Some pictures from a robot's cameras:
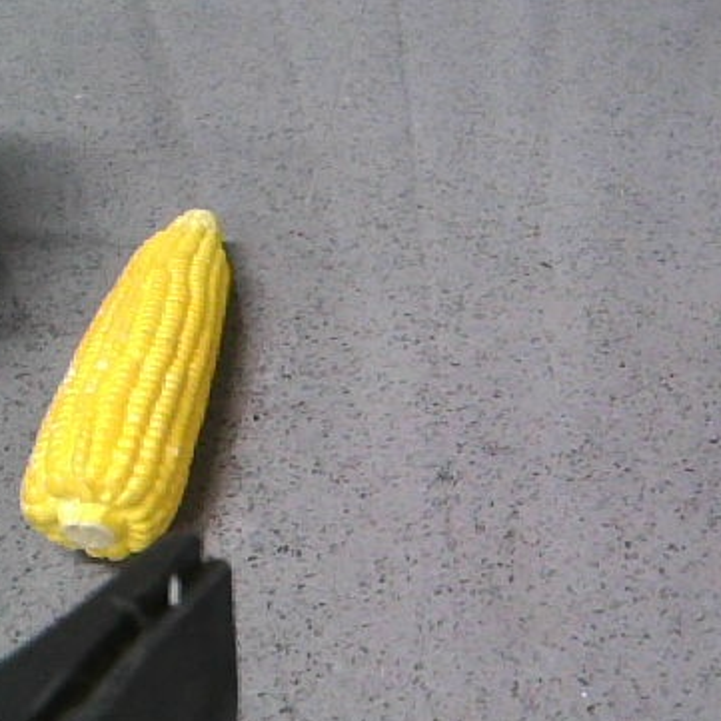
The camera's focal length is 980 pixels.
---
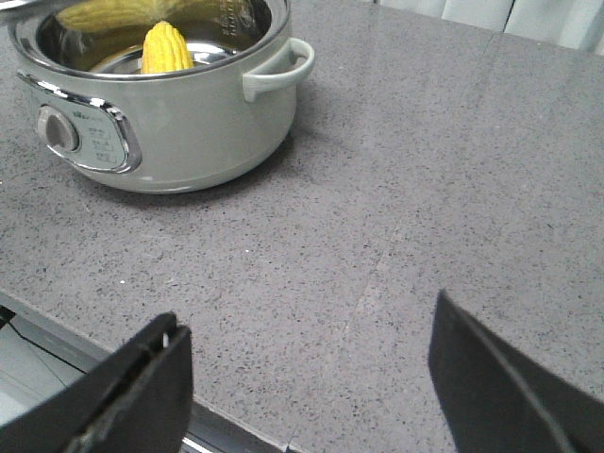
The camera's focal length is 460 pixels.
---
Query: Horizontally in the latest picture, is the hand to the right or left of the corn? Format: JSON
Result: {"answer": "right"}
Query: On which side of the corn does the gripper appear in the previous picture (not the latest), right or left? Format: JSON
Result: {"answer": "right"}
